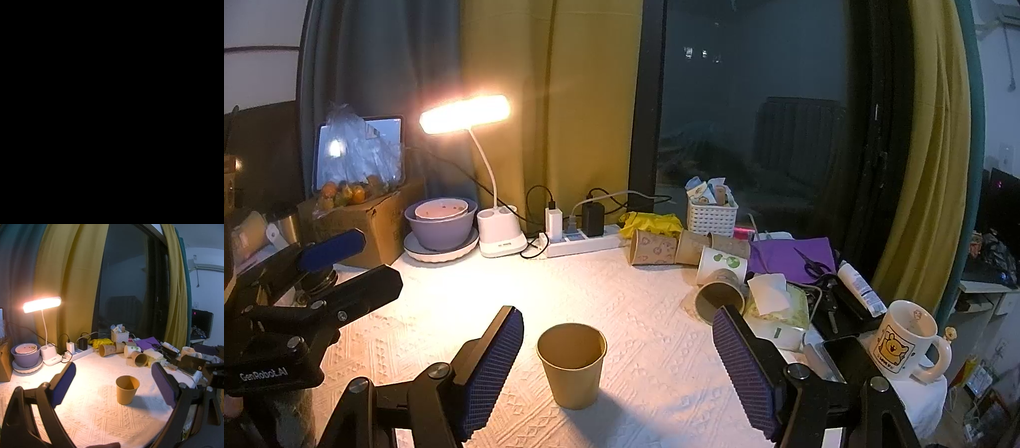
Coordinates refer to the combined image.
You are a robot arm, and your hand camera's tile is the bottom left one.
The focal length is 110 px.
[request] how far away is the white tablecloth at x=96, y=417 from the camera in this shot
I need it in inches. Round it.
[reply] Looks like 9 in.
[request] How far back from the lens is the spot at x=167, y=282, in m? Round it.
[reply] Roughly 1.02 m.
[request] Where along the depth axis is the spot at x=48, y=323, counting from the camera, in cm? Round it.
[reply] The camera is 45 cm from the spot at x=48, y=323.
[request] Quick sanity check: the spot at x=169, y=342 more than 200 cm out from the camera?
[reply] no
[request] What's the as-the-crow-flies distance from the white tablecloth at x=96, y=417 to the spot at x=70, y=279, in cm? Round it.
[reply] Best guess: 59 cm.
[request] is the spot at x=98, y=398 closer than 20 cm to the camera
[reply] no
